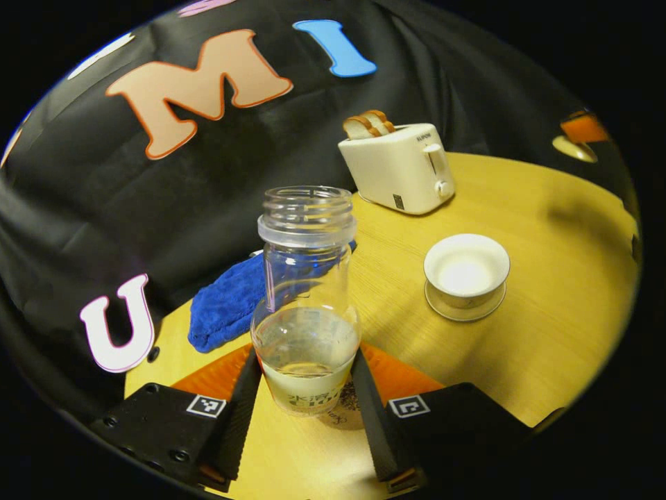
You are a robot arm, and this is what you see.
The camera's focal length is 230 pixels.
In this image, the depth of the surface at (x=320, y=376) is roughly ten centimetres.
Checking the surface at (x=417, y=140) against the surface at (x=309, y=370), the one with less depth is the surface at (x=309, y=370).
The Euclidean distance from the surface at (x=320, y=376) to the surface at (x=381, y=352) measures four centimetres.
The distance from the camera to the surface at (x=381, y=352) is twelve centimetres.
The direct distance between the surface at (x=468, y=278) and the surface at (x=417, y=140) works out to twenty-five centimetres.
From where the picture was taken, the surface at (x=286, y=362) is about ten centimetres away.
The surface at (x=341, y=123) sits forty-seven centimetres from the camera.
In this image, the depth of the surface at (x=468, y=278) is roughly nineteen centimetres.
